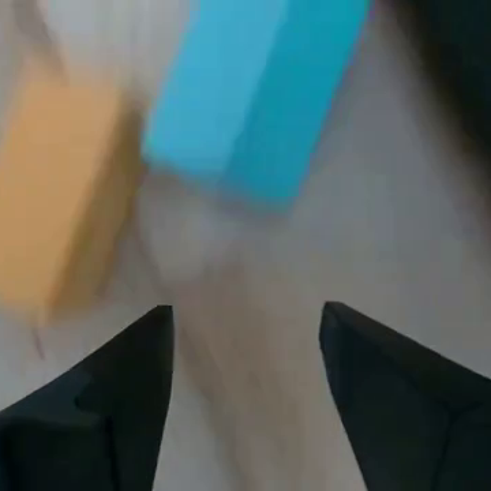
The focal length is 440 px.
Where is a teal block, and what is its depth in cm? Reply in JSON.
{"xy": [235, 124], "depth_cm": 9.8}
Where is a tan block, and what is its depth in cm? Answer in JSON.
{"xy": [47, 217], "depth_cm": 10.9}
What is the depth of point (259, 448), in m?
0.129
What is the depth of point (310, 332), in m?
0.128
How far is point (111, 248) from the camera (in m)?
0.132
